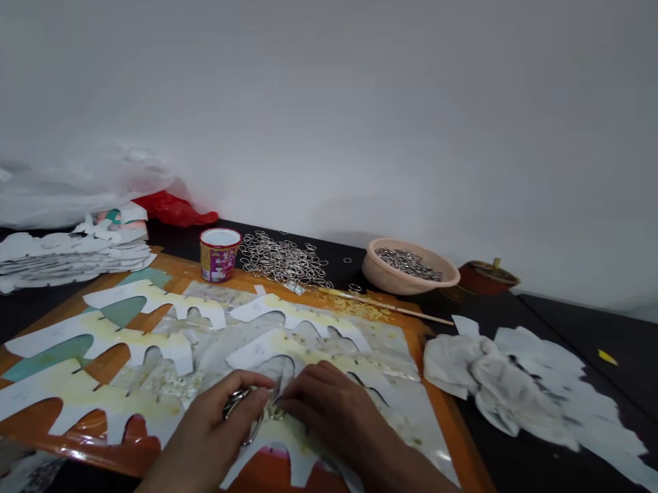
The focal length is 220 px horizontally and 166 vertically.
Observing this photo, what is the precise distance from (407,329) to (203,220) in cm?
55.5

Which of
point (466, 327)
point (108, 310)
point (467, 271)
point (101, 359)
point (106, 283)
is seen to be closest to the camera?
point (101, 359)

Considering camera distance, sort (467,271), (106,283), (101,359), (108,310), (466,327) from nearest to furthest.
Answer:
(101,359) < (108,310) < (106,283) < (466,327) < (467,271)

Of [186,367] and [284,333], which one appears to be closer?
[186,367]

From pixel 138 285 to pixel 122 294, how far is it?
0.100ft

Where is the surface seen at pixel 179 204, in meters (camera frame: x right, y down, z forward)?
(-0.380, -0.150, 0.477)

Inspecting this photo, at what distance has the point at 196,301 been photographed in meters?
0.328

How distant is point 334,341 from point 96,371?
1.116ft

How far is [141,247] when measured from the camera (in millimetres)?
375

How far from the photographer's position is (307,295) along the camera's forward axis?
45.4 cm

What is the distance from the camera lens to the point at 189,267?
40.0 centimetres

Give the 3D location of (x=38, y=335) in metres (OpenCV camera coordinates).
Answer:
(-0.381, 0.164, 0.187)

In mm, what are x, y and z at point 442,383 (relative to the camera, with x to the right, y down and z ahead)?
(158, 272, 394)

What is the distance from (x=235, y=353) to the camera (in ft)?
0.948

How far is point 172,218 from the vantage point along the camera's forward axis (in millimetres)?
456

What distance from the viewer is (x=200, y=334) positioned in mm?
289

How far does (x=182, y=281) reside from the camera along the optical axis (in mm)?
357

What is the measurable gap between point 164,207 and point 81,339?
1.271ft

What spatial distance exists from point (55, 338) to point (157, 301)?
0.445 ft

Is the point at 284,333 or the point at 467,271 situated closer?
the point at 284,333

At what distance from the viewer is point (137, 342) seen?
0.238 metres

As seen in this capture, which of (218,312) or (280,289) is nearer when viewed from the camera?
(218,312)

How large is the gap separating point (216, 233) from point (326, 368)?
308 mm
